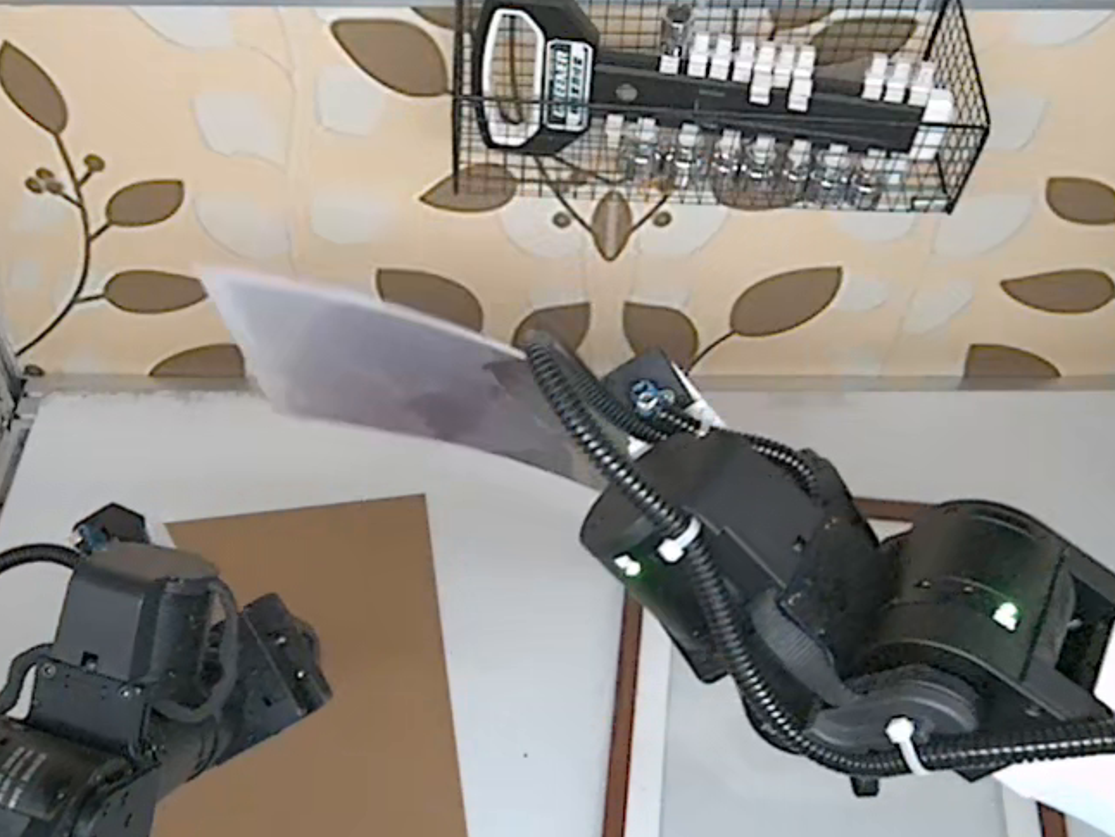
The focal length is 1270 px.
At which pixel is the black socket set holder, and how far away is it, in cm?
(546, 73), 86.2 cm
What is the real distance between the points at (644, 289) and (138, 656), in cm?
74.8
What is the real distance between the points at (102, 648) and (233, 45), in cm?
62.0
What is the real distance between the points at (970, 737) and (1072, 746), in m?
0.03
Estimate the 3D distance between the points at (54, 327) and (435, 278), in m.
0.38
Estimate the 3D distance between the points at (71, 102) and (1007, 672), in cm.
91.4
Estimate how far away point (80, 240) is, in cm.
113.6
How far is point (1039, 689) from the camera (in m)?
0.39
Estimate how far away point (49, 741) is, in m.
0.52
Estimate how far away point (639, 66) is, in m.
0.85
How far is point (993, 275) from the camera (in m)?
1.17
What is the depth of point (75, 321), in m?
1.21
